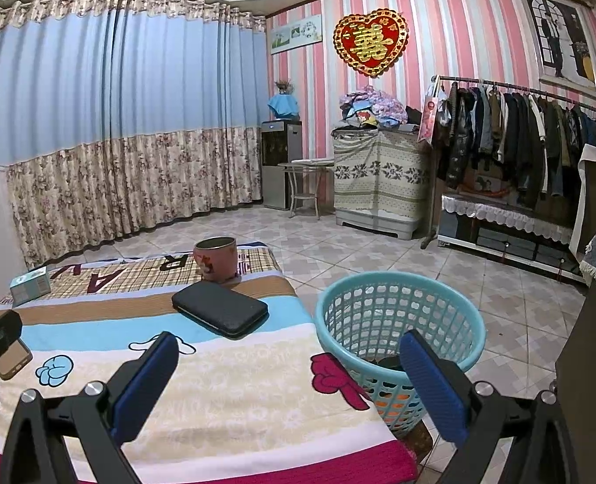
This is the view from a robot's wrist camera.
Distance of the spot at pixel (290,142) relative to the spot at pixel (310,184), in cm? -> 53.4 cm
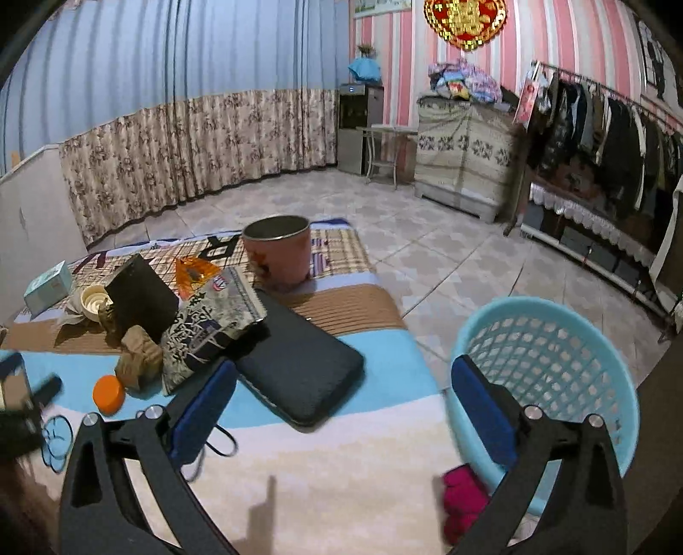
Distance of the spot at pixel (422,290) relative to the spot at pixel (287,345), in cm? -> 95.3 cm
